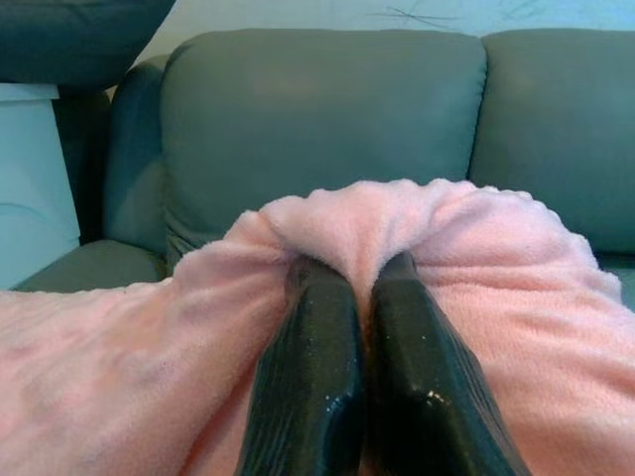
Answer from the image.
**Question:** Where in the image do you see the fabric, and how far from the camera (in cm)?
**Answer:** (447, 249), 11cm

